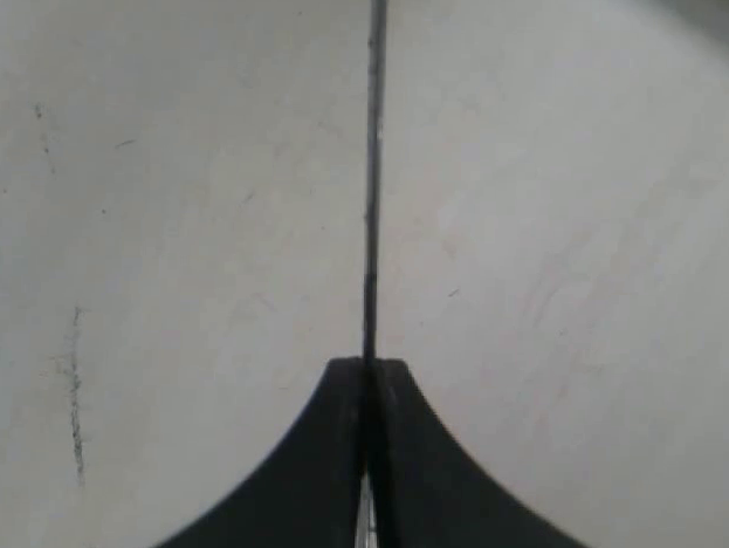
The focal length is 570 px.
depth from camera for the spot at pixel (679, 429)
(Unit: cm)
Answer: The depth is 23.2 centimetres.
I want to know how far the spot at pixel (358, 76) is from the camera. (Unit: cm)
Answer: I'd say 20.1 centimetres.
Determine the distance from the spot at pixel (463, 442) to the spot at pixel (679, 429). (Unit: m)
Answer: Close to 0.086 metres.
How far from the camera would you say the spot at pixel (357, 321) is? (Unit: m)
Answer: Around 0.216 metres.
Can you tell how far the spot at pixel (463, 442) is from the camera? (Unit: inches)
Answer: About 8.9 inches from the camera.
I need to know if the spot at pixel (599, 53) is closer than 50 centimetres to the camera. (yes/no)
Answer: Yes
